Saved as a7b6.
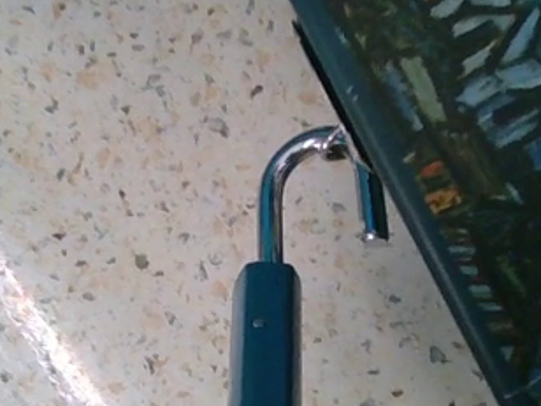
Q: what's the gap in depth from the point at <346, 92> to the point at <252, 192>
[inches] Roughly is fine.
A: 3
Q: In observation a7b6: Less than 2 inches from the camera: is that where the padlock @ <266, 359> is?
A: no
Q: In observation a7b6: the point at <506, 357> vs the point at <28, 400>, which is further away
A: point at <28, 400>
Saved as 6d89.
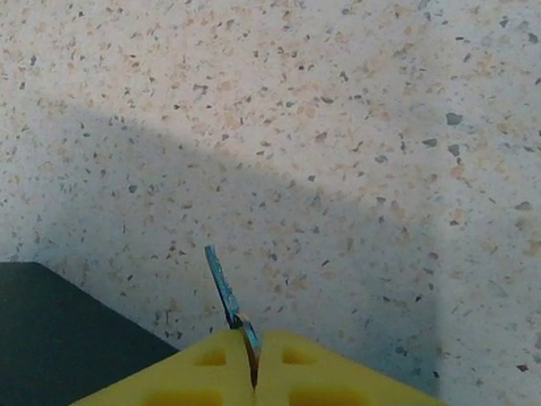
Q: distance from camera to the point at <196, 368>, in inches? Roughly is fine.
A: 3
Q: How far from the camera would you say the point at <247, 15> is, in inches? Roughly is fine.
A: 7
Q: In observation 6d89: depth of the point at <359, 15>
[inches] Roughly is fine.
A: 6
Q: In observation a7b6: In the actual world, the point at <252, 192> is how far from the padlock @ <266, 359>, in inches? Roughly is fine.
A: 3
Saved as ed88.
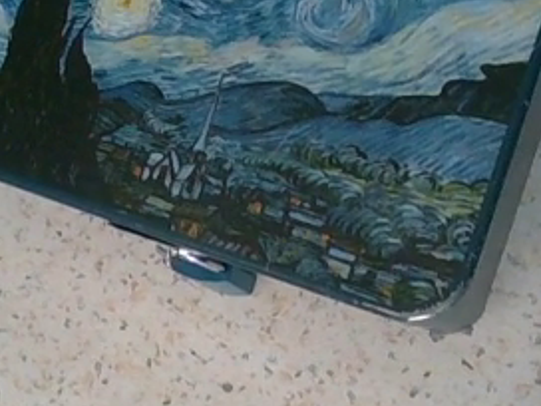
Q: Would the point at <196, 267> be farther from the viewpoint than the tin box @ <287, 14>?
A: yes
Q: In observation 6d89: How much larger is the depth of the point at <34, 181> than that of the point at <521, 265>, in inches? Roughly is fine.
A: 3
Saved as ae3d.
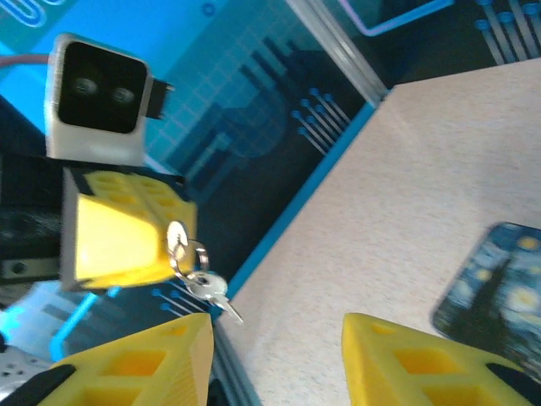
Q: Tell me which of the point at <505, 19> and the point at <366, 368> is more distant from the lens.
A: point at <505, 19>
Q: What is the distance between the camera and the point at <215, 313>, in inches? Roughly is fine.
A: 31
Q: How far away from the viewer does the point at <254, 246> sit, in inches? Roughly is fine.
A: 33
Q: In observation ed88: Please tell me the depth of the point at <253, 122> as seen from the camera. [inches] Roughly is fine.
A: 8
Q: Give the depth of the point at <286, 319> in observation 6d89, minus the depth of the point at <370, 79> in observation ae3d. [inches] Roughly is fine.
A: -27
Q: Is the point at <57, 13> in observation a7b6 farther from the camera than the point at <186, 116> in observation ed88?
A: no
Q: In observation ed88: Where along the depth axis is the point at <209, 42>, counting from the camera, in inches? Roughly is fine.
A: 8
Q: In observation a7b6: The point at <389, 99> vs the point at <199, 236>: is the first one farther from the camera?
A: no
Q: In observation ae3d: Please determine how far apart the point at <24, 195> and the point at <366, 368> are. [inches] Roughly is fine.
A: 7
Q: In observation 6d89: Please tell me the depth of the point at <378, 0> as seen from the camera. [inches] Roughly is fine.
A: 6
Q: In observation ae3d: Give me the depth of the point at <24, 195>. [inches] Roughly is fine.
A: 6
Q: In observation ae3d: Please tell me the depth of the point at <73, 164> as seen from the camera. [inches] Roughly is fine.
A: 7
